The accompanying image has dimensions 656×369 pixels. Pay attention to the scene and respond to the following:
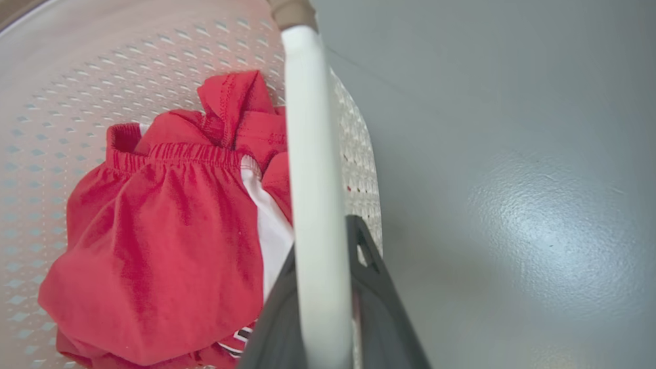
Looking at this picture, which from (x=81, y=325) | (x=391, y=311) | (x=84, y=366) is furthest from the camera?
(x=84, y=366)

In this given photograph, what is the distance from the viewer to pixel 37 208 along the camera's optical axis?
23.2 centimetres

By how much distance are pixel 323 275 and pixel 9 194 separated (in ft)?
0.898

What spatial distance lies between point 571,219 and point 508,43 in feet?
0.347

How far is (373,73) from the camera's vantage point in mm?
217

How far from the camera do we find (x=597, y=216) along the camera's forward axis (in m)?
0.167

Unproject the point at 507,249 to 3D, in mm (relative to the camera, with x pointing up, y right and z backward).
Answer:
(-37, 103, -181)

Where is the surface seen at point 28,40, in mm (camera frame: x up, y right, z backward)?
(73, -150, -154)

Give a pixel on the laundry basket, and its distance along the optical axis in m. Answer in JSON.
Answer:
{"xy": [98, 50], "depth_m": 0.171}

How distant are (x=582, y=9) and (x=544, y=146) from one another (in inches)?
3.06

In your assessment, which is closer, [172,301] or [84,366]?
[172,301]

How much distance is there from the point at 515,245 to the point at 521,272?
0.015 metres

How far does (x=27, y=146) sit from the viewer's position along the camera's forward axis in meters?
0.219

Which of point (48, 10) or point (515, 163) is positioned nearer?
point (48, 10)

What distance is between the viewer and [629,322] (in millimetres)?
158

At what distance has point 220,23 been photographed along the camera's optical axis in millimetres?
153

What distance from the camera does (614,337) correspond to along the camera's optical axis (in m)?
0.160

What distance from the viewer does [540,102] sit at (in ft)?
0.590
